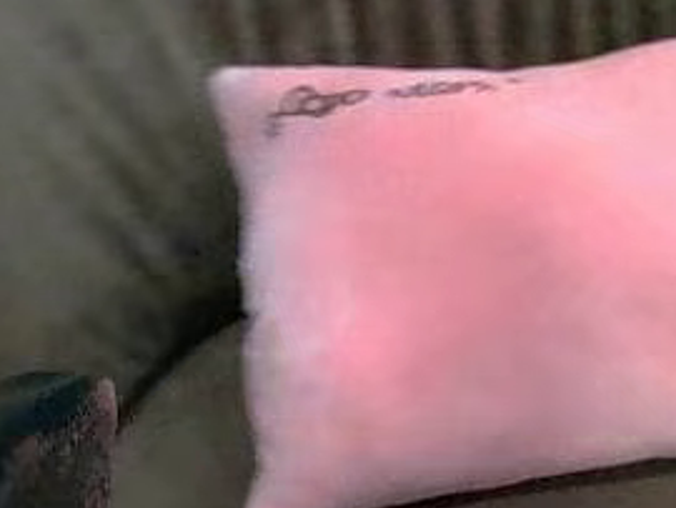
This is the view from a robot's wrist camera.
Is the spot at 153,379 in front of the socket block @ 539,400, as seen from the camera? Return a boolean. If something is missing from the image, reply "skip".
skip

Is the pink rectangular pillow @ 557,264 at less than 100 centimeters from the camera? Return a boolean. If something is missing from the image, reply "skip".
True

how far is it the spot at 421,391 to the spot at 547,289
~7.8 centimeters

